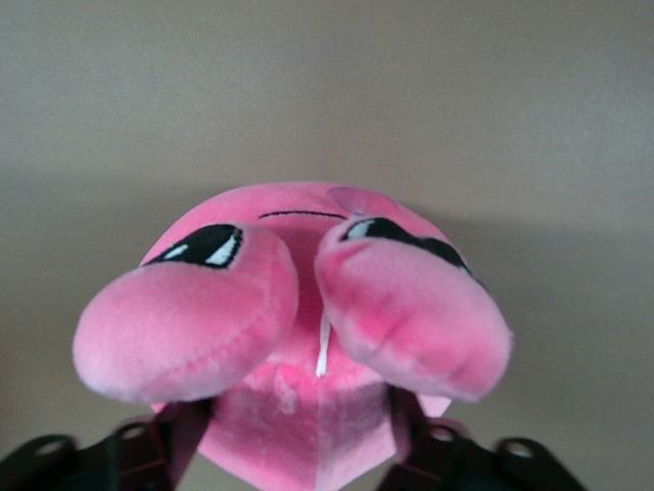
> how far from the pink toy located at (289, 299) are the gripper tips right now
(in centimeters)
Approximately 7.7 centimeters
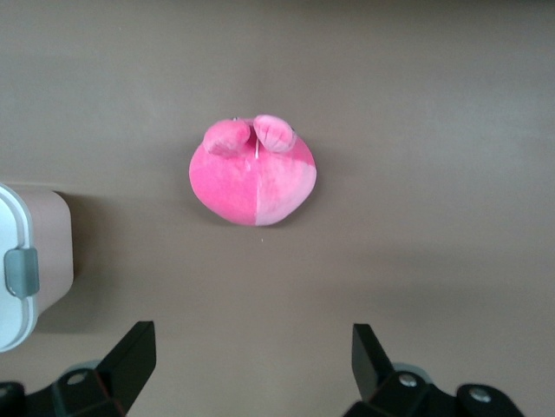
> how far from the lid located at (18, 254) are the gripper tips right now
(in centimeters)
Approximately 42.9 centimeters
